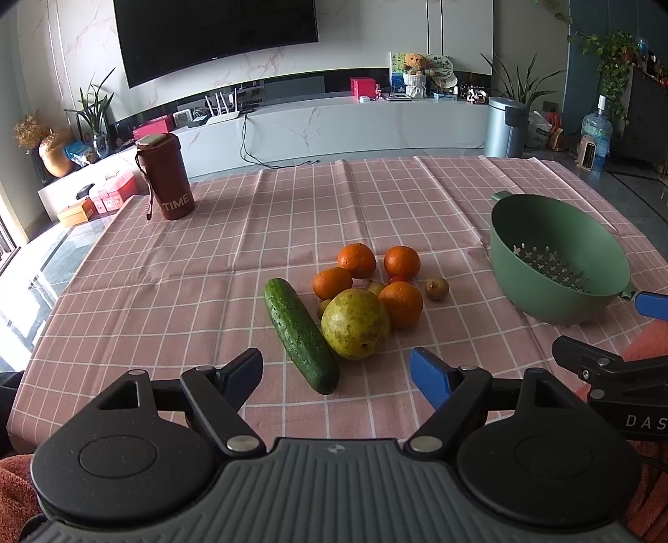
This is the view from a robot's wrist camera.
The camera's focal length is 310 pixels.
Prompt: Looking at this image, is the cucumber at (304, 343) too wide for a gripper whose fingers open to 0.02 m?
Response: Yes

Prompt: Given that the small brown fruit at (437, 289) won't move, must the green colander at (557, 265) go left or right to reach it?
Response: Left

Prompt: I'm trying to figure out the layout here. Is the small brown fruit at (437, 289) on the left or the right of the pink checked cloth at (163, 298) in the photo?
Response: Right

